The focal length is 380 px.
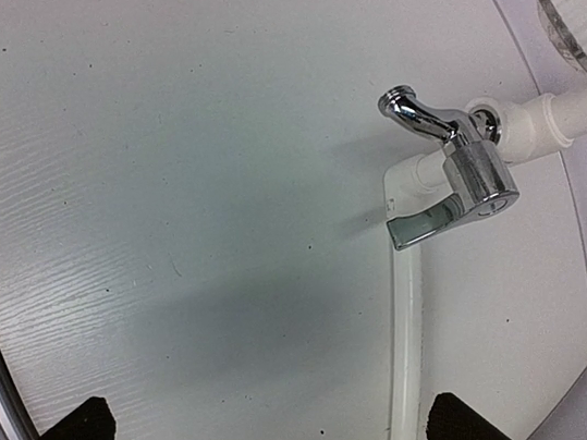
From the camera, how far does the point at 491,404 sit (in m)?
0.359

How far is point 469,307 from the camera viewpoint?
0.356 meters

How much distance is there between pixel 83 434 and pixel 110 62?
0.889 feet

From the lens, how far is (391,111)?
168 millimetres

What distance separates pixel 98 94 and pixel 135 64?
3.8 centimetres

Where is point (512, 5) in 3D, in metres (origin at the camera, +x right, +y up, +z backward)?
(0.366, 0.353, -0.482)

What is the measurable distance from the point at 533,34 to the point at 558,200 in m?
0.271

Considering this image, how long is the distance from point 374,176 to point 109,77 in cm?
23.7

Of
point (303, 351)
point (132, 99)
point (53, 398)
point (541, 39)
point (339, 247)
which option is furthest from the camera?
point (541, 39)

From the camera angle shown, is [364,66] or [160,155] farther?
[364,66]

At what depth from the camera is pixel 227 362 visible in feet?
0.852

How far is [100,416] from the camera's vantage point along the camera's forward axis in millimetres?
82

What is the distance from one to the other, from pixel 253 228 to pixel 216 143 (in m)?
0.071

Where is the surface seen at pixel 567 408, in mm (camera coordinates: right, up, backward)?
(421, -279, -414)

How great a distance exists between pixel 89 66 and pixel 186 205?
5.42 inches

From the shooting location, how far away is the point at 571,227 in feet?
1.527

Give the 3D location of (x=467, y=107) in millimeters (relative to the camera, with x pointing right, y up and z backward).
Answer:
(100, 65, -194)

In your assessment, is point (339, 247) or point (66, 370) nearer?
point (66, 370)

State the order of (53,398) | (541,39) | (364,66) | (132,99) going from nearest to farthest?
(53,398) → (132,99) → (364,66) → (541,39)

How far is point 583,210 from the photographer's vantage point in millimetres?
491

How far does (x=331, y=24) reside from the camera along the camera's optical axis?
33.7 cm

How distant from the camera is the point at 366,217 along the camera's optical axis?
32.0 centimetres

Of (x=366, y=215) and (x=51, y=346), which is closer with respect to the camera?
(x=51, y=346)
